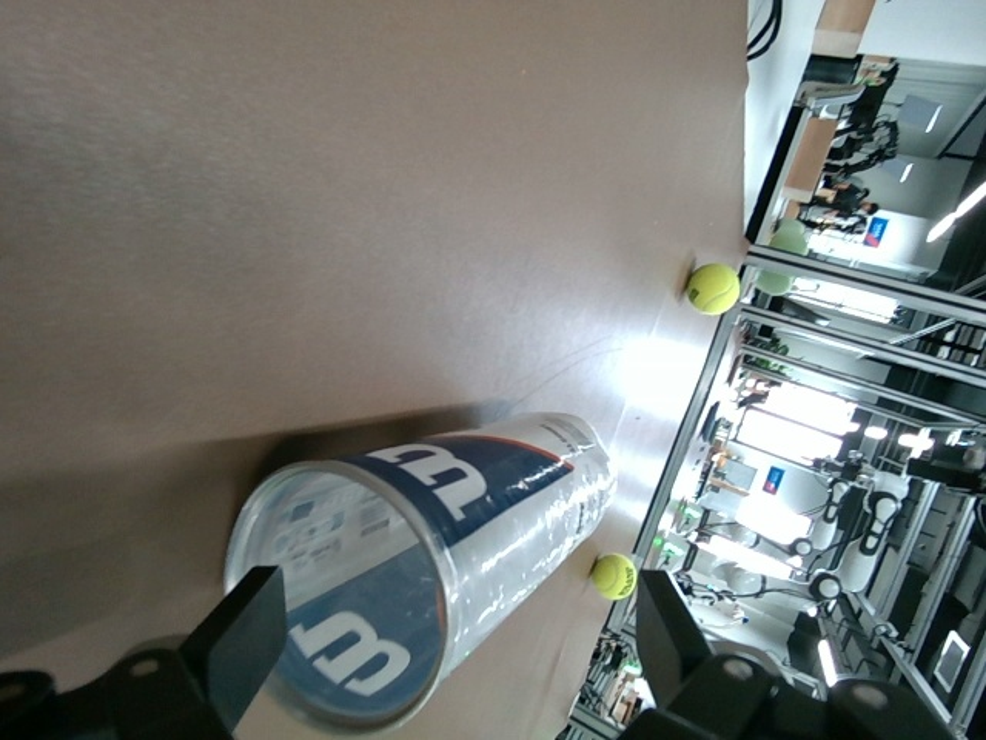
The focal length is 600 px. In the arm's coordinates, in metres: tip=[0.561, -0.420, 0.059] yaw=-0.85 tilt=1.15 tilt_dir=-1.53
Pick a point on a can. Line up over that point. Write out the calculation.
Can: at (461, 507)
Where the gripper would land: (460, 602)
Error right in the image ≈ 0.022 m
Error up in the image ≈ 0.010 m
Image right, in the arm's axes = (cos(yaw), sin(yaw)) = (cos(-0.85), sin(-0.85)) = (0.660, -0.751)
Image up, in the arm's axes = (-sin(yaw), cos(yaw)) = (0.751, 0.660)
Move = error right × image right + error up × image up = 0.022 × (0.660, -0.751) + 0.010 × (0.751, 0.660) = (0.022, -0.010) m
Goal = tip + move = (0.561, -0.420) + (0.022, -0.010) = (0.583, -0.430) m
Length of the move = √(0.022² + (-0.010)²) = 0.024 m
Lined up before moving (within 0.02 m)? 0.024 ≥ 0.02, so no
